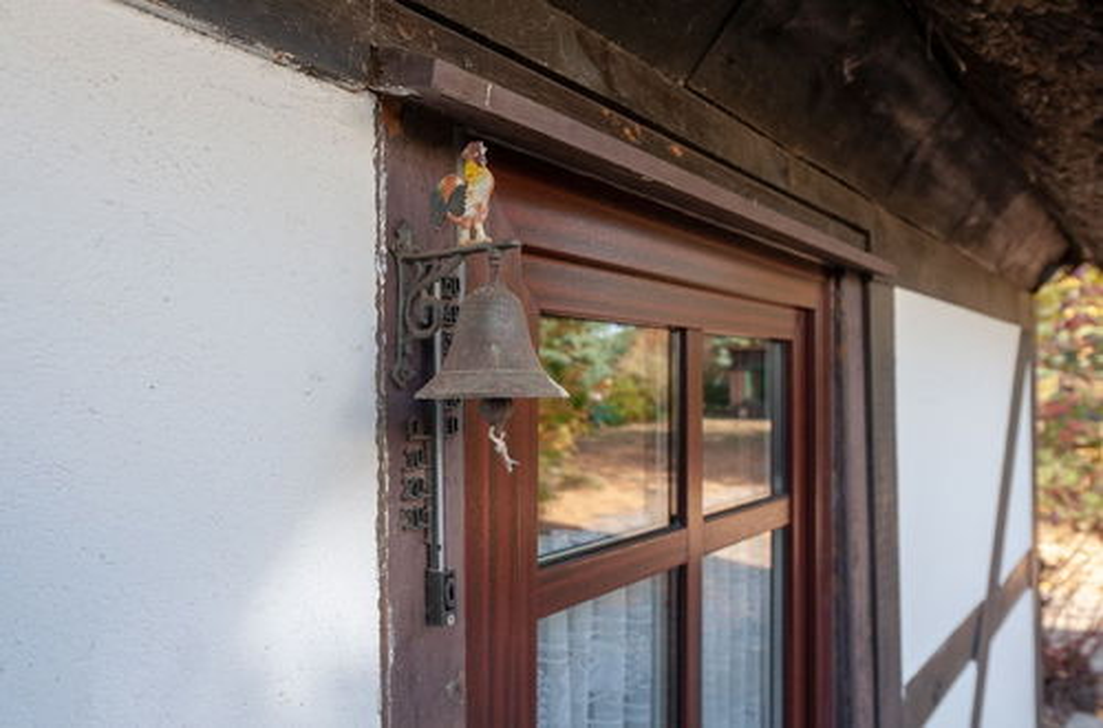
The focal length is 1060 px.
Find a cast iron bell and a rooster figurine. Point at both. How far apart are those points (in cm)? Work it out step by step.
Cast iron bell: pixel (493, 360), depth ≈ 92.2 cm
Rooster figurine: pixel (466, 197), depth ≈ 94.1 cm
Offset in the image plane ≈ 14.8 cm
Depth offset = 94.1 - 92.2 = 1.9 cm
Total distance = √(offset in the image plane² + depth offset²) = √(14.8² + 1.9²) = 14.9 cm
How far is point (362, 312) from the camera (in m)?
0.935
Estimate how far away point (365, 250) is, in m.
0.939
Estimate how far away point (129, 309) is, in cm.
77.4
